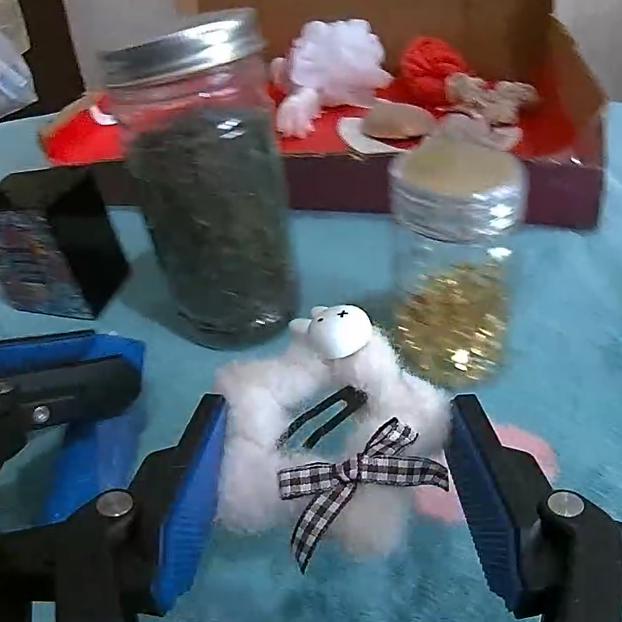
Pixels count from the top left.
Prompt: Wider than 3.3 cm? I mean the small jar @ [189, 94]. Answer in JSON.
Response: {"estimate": true}

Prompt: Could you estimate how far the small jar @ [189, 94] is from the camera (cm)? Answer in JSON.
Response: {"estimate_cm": 14.2}

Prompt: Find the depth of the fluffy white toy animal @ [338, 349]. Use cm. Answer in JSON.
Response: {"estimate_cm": 11.9}

